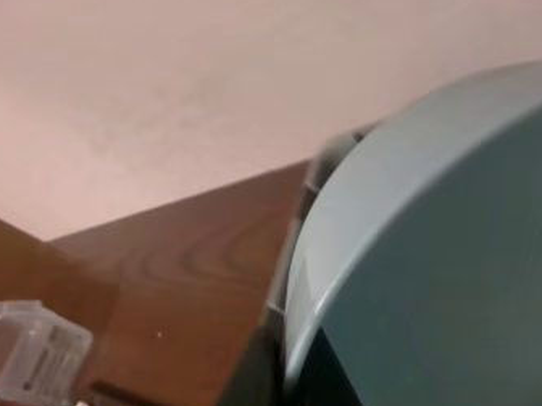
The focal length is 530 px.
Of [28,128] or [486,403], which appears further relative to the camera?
[28,128]

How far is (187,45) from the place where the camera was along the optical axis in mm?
479

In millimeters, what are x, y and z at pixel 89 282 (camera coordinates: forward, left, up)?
(911, 314, -137)

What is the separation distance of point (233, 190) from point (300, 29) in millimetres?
305

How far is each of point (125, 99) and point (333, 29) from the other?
288 mm

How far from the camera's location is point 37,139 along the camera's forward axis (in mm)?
768

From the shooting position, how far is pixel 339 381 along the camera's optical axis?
0.071m

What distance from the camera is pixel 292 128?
54.1 cm

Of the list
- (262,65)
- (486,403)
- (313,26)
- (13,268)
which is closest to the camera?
(486,403)

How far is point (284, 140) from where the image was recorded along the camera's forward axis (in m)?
0.567

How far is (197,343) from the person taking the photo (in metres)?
0.571

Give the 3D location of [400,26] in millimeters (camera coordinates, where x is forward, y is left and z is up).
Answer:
(384, -97, 132)

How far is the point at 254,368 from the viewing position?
0.075 m

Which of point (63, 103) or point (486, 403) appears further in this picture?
point (63, 103)

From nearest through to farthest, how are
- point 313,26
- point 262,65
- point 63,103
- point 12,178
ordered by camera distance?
point 313,26 → point 262,65 → point 63,103 → point 12,178

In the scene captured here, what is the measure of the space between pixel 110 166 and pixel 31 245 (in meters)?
0.602

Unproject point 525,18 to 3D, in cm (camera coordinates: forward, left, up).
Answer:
(34.5, -17.2, 12.5)

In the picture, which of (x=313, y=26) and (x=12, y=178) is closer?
(x=313, y=26)

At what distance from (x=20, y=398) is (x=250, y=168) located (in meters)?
0.424

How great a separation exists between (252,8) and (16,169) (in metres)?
0.663

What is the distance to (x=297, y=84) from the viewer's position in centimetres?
47.9

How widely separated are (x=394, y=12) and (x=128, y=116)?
0.366 metres

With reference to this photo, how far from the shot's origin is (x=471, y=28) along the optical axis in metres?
0.366
